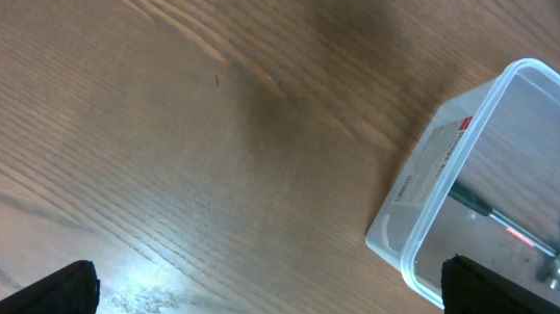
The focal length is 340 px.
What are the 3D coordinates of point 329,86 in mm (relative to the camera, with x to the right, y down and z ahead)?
(47, -66, 319)

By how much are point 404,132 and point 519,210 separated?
14.6 cm

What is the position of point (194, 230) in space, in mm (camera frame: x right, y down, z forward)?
(-75, 64, 294)

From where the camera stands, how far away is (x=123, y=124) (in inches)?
11.47

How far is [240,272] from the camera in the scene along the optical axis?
0.30 metres

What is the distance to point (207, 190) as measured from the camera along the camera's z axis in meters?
0.30

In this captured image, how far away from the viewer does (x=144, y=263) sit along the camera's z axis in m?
0.29

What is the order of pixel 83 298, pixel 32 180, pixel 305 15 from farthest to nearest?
pixel 305 15 → pixel 32 180 → pixel 83 298

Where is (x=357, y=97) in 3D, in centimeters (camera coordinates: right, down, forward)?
(7.4, -5.7, 32.3)

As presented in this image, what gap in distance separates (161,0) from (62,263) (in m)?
0.24

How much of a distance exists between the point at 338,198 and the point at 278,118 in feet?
0.30

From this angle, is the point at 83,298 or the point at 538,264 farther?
the point at 538,264

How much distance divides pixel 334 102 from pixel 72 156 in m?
0.23

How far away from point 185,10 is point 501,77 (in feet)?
0.87

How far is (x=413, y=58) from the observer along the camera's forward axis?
0.33m

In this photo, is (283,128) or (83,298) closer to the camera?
(83,298)

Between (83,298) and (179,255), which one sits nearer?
(83,298)

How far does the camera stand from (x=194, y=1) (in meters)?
0.31

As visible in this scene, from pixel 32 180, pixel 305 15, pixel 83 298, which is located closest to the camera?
pixel 83 298

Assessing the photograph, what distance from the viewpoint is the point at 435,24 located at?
33.9 centimetres

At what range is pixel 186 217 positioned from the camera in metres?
0.29

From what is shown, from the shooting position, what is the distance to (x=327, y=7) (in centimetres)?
32.4

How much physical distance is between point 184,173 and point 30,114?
136 mm
